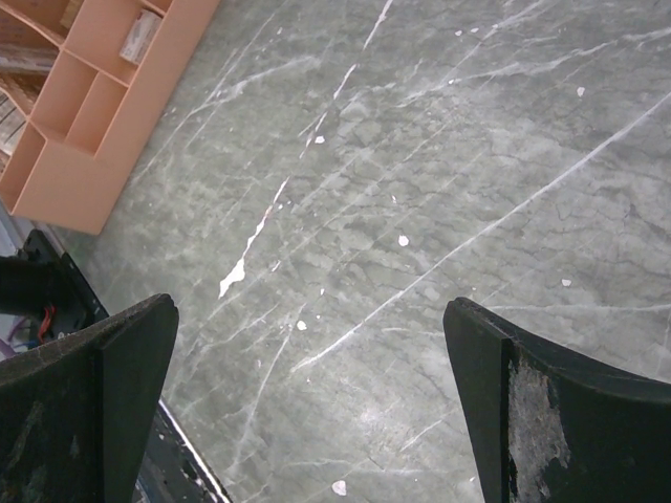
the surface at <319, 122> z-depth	35.6 cm
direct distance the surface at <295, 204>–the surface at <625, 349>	23.2 cm
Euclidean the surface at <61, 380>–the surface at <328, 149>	28.3 cm
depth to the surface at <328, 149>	34.5 cm
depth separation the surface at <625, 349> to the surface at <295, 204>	13.3 cm
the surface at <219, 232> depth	39.2 cm
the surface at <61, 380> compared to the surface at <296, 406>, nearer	the surface at <61, 380>
